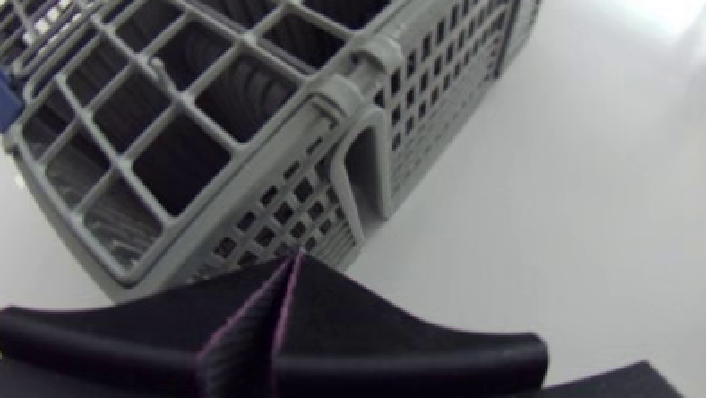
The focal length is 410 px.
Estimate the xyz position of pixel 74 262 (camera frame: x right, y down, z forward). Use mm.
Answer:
(-157, 41, 191)

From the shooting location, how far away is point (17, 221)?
0.205m

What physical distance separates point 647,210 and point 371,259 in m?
0.145

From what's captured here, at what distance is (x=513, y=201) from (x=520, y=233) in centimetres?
1.6

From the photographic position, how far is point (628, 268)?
0.162 metres

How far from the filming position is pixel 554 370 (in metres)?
0.151

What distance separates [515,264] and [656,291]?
0.264ft

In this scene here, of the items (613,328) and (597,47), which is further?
(597,47)

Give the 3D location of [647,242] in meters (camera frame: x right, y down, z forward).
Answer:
(0.148, 0.026, 0.164)

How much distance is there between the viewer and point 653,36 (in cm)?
20.5

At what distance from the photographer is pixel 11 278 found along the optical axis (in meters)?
0.191

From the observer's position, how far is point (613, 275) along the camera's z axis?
162 millimetres

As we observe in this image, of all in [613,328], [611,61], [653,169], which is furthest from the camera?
[611,61]

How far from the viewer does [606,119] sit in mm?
189

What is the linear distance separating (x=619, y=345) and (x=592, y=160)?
0.304 feet

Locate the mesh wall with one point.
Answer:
[307, 99]

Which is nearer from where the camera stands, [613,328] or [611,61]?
[613,328]

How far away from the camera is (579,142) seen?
187 mm
